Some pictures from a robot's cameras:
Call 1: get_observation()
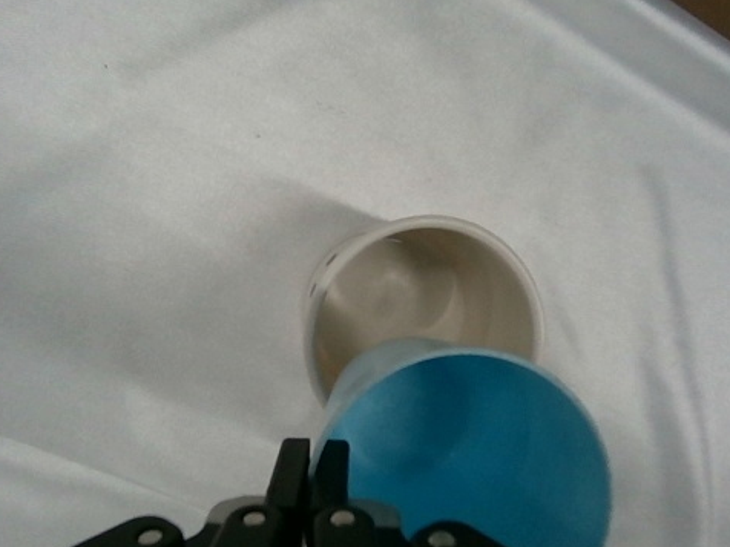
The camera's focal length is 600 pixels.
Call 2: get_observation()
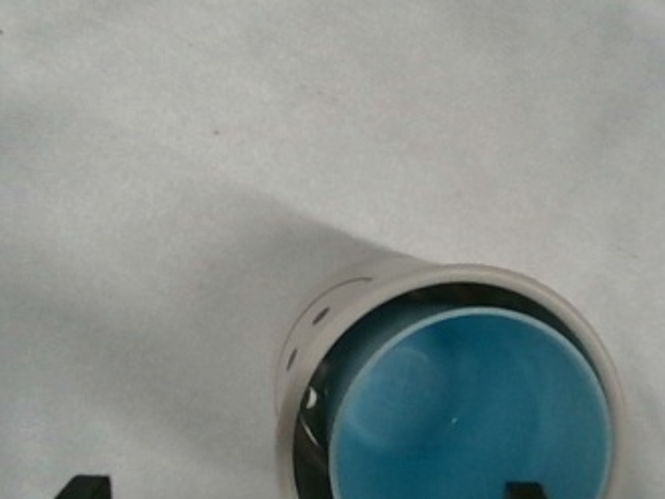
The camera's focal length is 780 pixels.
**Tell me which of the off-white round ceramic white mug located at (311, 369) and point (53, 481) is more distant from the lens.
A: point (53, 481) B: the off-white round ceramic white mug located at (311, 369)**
A

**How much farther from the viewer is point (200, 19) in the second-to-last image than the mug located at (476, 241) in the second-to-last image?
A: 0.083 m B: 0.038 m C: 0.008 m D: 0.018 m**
B

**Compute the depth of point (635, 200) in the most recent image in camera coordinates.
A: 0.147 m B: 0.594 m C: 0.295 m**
C

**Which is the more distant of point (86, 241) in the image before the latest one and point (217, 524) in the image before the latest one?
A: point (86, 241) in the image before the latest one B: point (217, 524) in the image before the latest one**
A

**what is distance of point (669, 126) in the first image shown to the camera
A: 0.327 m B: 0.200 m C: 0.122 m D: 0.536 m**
A

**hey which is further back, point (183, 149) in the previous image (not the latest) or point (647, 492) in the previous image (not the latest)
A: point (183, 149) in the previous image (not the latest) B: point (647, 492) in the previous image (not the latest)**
B

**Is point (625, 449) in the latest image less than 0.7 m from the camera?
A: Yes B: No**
A

